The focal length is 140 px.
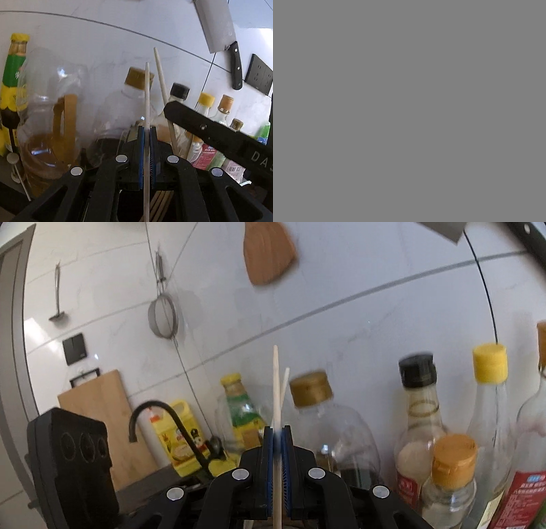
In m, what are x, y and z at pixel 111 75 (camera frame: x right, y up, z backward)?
(-0.047, 0.065, -0.258)

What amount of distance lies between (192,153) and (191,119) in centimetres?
14.0

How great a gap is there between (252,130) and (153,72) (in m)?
0.455

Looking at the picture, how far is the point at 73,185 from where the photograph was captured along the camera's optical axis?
61 millimetres

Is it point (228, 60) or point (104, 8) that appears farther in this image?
point (228, 60)

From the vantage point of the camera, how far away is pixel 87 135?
29.8 cm

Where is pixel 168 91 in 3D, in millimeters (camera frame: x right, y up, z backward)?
(66, 40, -286)

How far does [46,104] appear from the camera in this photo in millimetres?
209

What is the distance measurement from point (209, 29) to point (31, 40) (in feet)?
1.203

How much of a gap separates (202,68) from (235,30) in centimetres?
14.2

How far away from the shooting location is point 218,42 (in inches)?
9.80

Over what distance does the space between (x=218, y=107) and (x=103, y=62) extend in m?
0.262

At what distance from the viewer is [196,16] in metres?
0.227

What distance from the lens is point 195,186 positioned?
0.190 ft

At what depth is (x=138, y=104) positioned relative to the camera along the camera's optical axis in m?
0.182

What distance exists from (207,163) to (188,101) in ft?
0.555

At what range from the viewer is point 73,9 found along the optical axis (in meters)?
0.193

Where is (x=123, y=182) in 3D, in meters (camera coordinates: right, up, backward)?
(-0.007, -0.038, -0.070)

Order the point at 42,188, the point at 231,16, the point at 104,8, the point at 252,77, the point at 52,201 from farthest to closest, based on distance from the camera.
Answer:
the point at 252,77
the point at 231,16
the point at 104,8
the point at 42,188
the point at 52,201

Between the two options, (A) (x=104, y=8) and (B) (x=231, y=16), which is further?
(B) (x=231, y=16)

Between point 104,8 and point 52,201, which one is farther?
point 104,8

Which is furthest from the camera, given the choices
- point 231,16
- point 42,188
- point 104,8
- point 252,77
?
point 252,77

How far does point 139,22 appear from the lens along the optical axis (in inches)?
8.79
